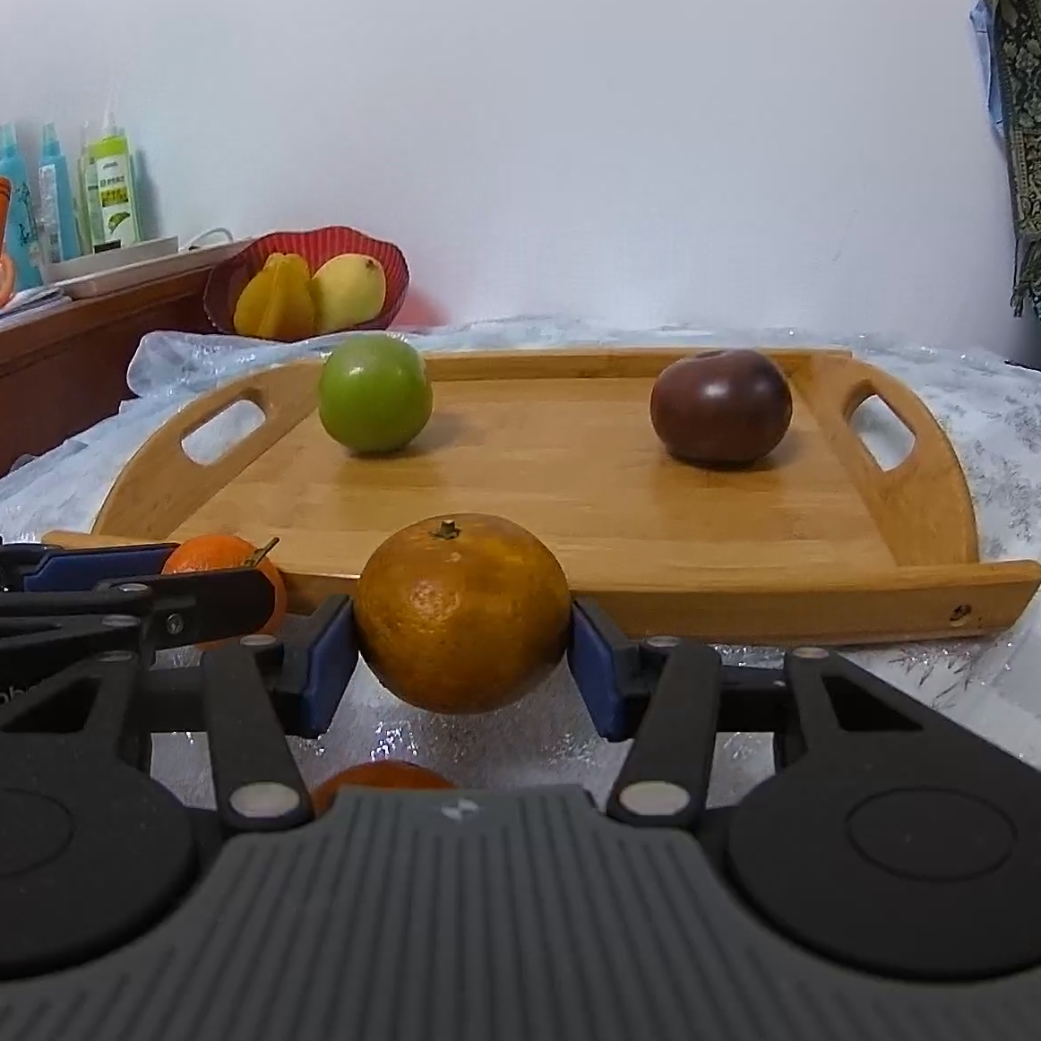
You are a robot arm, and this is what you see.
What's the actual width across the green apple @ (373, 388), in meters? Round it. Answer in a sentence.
Side to side, the width of the green apple @ (373, 388) is about 0.06 meters.
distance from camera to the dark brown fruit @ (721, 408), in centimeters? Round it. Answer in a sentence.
Looking through the camera, the dark brown fruit @ (721, 408) is about 27 centimeters away.
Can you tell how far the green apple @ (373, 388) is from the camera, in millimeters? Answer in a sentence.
The green apple @ (373, 388) lies at roughly 318 millimeters from the camera.
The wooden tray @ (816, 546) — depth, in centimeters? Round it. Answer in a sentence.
Looking through the camera, the wooden tray @ (816, 546) is about 22 centimeters away.
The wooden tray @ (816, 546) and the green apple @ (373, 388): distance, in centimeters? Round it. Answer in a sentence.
A straight line from the wooden tray @ (816, 546) to the green apple @ (373, 388) would be 21 centimeters long.
